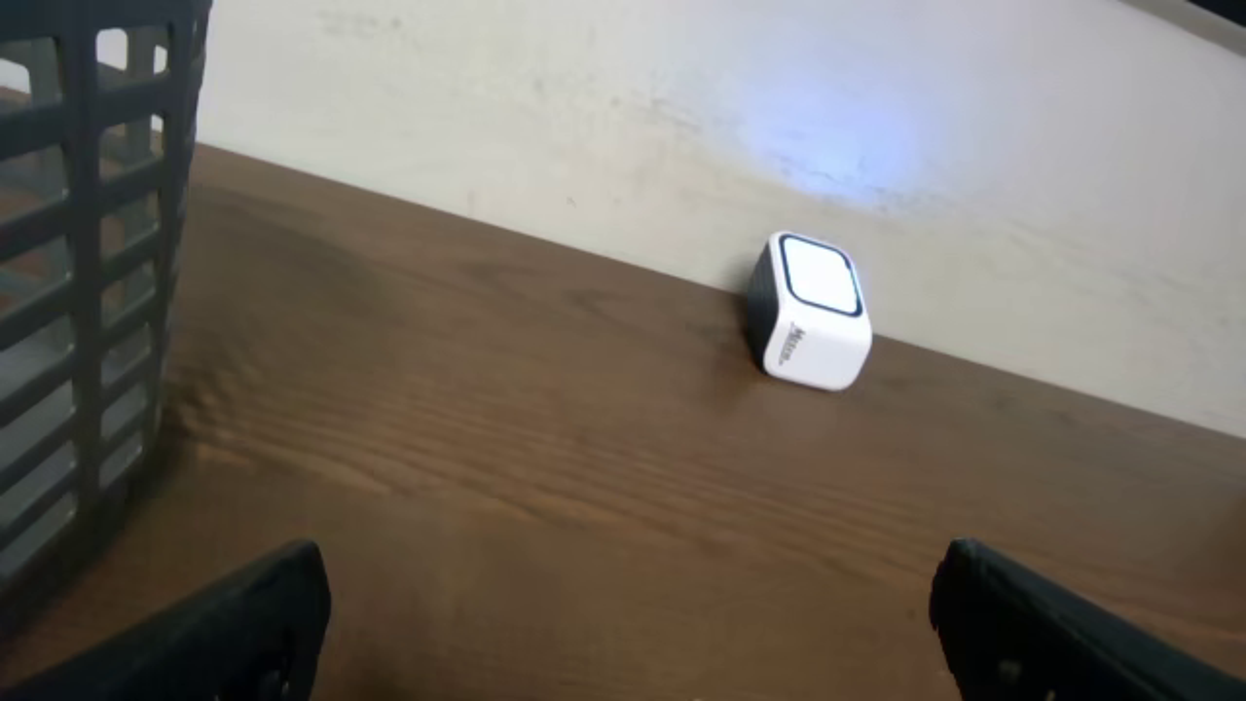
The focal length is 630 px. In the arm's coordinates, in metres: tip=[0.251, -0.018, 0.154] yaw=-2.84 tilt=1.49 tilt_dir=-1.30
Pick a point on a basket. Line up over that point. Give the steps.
Basket: pixel (92, 330)
Where the gripper would land: below the image
Error right in the image ≈ -0.134 m
Error up in the image ≈ 0.082 m
Image right, in the arm's axes = (cos(yaw), sin(yaw)) = (cos(-2.84), sin(-2.84)) = (-0.955, -0.297)
Image up, in the arm's axes = (-sin(yaw), cos(yaw)) = (0.297, -0.955)
Move = error right × image right + error up × image up = -0.134 × (-0.955, -0.297) + 0.082 × (0.297, -0.955) = (0.152, -0.039) m
Goal = tip + move = (0.251, -0.018) + (0.152, -0.039) = (0.403, -0.057) m
Length of the move = √(0.152² + (-0.039)²) = 0.157 m
Lined up before moving (within 0.02 m)? 0.157 ≥ 0.02, so no
